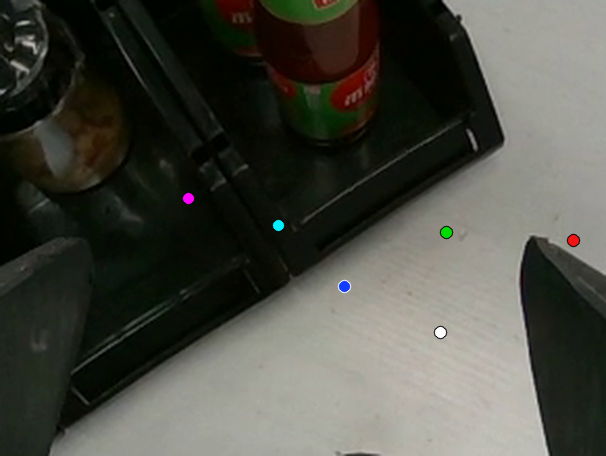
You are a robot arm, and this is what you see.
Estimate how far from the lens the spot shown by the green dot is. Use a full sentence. Measured from the camera, the spot shown by the green dot is 40.5 centimetres away.
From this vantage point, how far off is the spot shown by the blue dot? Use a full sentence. The camera's distance to the spot shown by the blue dot comes out to 40.4 centimetres.
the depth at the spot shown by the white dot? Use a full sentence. As far as I can tell, the spot shown by the white dot is 39.4 centimetres from the camera.
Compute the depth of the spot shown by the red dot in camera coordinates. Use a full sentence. The distance between the lens and the spot shown by the red dot is 39.8 centimetres.
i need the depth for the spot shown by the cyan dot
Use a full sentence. As far as I can tell, the spot shown by the cyan dot is 35.9 centimetres from the camera.
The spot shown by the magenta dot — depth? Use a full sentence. The spot shown by the magenta dot lies at roughly 42.1 centimetres from the camera.
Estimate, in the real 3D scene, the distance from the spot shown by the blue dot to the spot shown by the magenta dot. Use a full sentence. The straight-line distance between the spot shown by the blue dot and the spot shown by the magenta dot is 9.2 centimetres.
